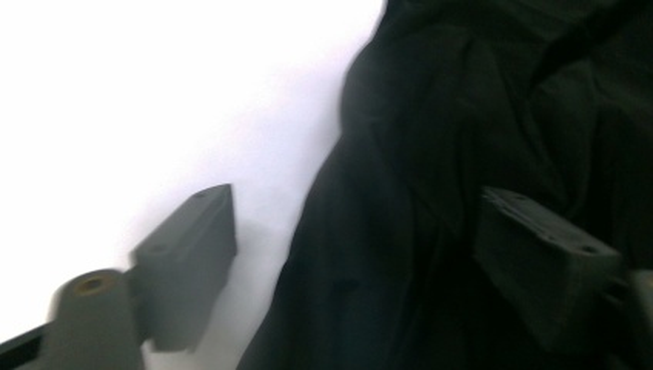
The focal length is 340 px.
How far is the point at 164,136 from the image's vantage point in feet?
0.418

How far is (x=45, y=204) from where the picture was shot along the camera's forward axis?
111 millimetres

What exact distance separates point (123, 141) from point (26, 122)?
0.038 m

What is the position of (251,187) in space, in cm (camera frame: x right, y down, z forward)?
(-2.6, 0.1, 11.9)

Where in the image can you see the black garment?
[464,116]

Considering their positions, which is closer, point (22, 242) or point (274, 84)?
point (22, 242)

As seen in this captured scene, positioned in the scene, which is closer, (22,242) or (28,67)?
(22,242)

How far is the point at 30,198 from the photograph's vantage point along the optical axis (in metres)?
0.112

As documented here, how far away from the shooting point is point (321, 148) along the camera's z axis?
0.119 metres

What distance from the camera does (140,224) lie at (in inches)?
4.32

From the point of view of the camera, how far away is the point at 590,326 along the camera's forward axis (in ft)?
0.200

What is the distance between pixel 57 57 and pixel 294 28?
0.104 metres

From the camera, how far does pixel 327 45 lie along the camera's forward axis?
6.08 inches

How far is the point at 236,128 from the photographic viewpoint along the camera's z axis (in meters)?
0.130

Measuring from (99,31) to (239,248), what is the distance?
0.128 meters

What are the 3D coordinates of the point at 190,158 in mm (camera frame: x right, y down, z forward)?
(-50, -10, 123)

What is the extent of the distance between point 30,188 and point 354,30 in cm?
14.6
